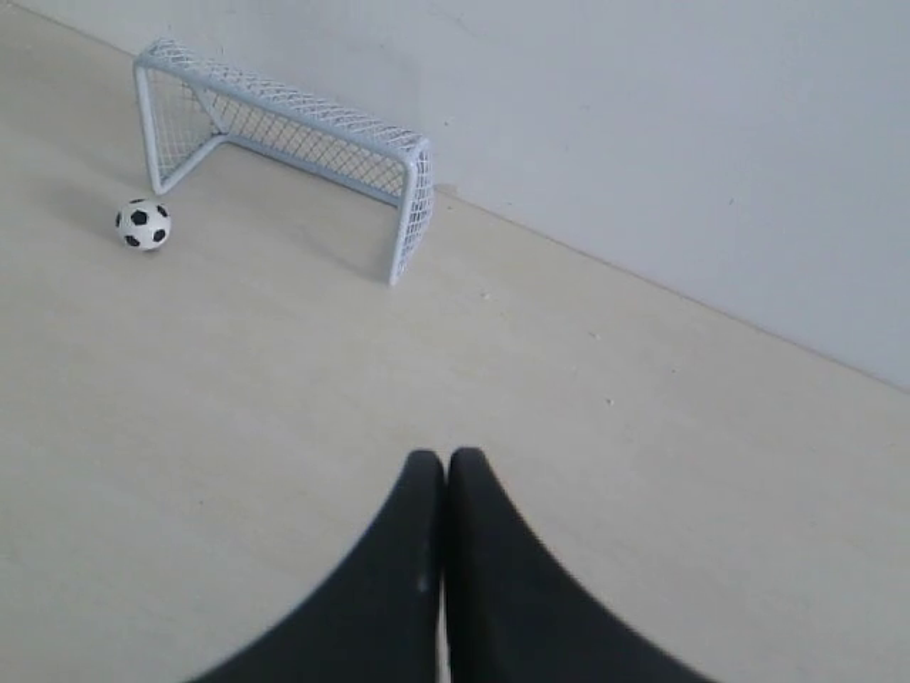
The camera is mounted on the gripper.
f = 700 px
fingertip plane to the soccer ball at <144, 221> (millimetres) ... 380
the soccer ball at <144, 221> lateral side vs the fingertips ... left
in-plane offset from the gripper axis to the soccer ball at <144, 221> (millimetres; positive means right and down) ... -209, 39
